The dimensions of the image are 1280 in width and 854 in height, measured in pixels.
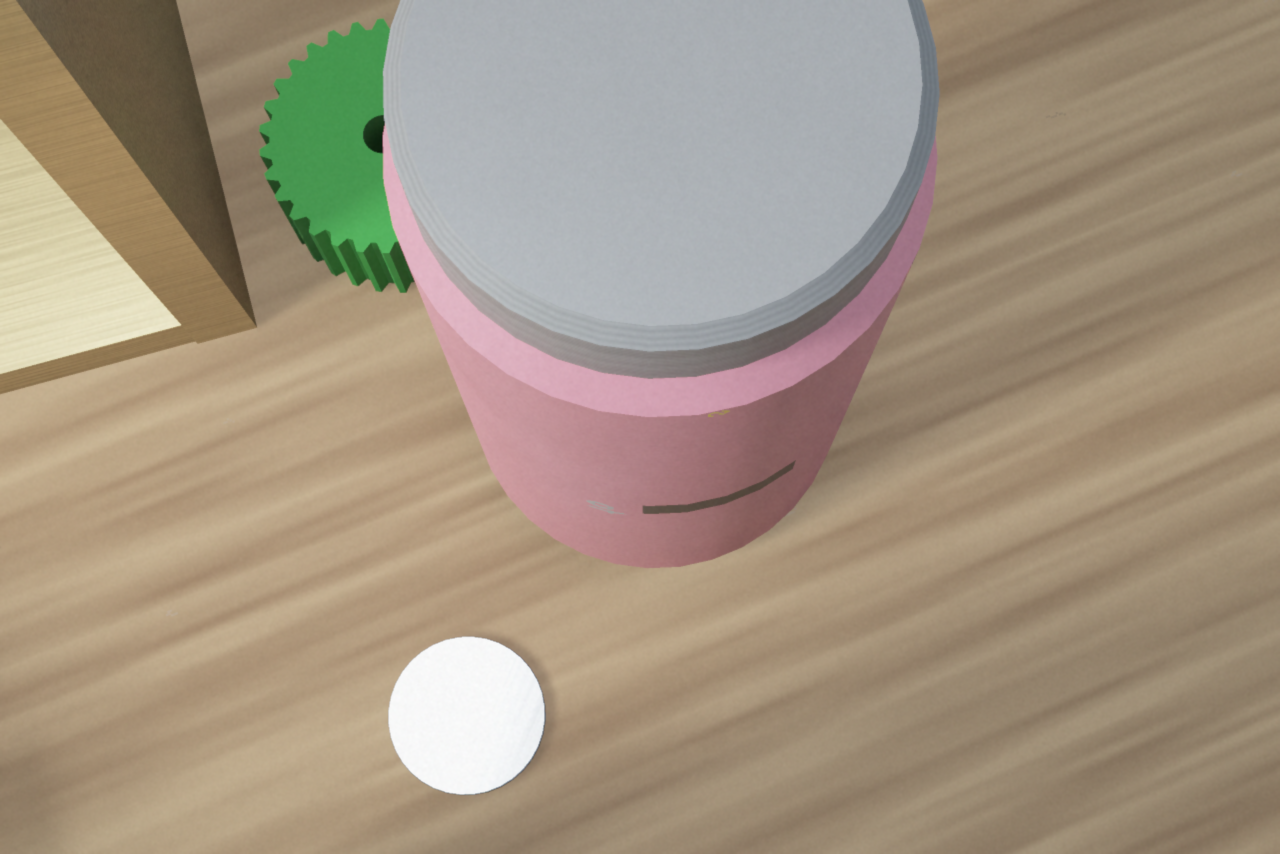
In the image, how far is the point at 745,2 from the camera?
0.632 feet

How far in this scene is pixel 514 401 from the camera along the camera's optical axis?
0.714 feet

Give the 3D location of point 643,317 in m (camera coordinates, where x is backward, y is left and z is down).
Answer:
(-0.186, 0.000, -0.011)

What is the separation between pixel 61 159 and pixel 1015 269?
16.2 centimetres

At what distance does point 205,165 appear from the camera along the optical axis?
317 millimetres

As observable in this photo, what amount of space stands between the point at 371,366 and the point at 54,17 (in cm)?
11.3

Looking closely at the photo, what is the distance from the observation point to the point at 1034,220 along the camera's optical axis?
33.0 centimetres

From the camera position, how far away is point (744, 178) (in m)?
0.189

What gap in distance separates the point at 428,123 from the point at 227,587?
0.146 metres

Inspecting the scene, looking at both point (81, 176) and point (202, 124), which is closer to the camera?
point (81, 176)

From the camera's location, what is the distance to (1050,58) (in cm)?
33.6

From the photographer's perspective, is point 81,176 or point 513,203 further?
point 81,176

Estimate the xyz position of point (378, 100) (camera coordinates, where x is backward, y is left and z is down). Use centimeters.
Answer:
(-31.1, 4.2, -5.3)

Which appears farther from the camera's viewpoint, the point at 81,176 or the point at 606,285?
the point at 81,176

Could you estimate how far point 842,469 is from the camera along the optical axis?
320 millimetres

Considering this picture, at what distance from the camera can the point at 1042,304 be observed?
0.327m

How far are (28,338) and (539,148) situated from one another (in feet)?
0.510
